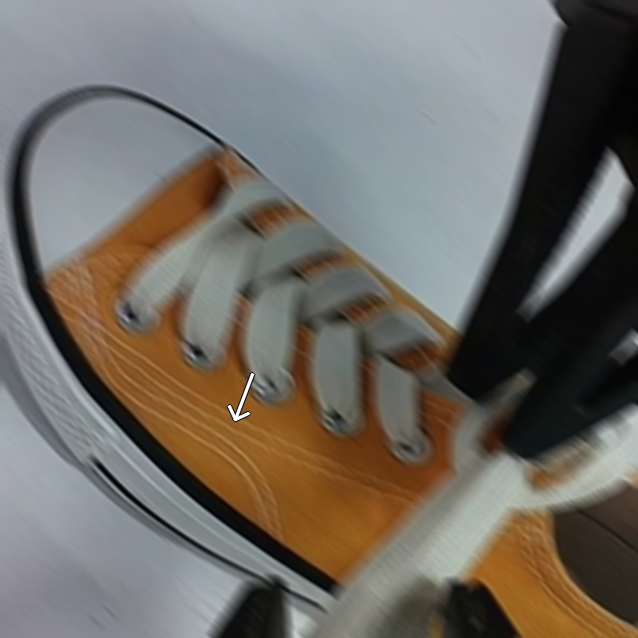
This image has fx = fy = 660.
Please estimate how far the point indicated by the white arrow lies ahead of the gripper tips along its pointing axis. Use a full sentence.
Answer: Measured along the approach axis, the fingertips are short of the point indicated by the white arrow by 51 mm.
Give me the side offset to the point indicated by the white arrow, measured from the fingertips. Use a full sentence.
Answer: The TCP must translate sideways to align with the point indicated by the white arrow, by 31 mm left.
